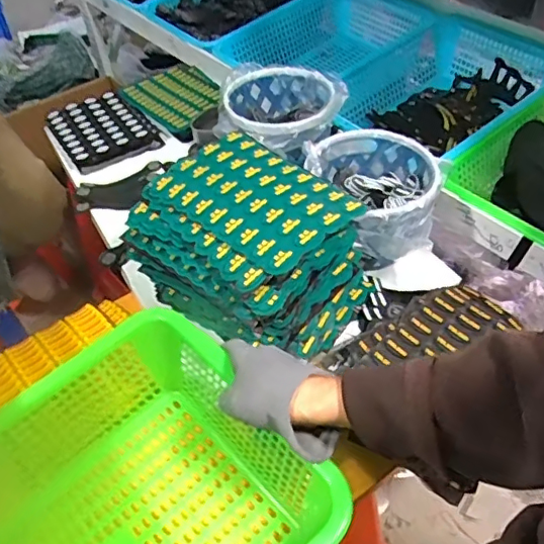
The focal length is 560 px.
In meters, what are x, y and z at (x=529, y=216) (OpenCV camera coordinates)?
(0.376, -0.080, 0.823)

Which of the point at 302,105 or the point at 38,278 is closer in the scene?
the point at 302,105

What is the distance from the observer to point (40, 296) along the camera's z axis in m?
1.194

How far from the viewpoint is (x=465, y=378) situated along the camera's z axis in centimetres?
40.4

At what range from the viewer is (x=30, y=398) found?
1.740 ft

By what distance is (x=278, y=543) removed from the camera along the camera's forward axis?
0.528 meters

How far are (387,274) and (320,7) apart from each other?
28.70 inches

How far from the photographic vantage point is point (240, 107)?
35.56 inches

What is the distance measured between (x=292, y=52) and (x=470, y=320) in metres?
0.782

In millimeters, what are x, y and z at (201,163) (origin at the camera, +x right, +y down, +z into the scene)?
(-78, -121, 629)

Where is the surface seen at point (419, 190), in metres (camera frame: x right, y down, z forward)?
(0.191, -0.106, 0.733)

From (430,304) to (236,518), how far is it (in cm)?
31.1

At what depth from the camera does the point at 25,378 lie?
668 mm

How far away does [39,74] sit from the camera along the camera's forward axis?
5.705ft

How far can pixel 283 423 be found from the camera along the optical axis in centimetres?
45.1

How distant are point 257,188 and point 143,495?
33.8cm

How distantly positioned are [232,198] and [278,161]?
83mm

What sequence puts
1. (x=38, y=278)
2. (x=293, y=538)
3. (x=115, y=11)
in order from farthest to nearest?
(x=115, y=11) > (x=38, y=278) > (x=293, y=538)

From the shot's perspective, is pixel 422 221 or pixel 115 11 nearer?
pixel 422 221

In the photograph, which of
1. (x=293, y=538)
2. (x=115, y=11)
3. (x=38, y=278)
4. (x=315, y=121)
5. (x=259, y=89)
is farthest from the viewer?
(x=115, y=11)

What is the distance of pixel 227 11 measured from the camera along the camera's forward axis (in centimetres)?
129.0

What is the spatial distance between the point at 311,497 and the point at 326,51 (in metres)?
0.977

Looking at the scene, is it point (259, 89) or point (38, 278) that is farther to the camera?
point (38, 278)
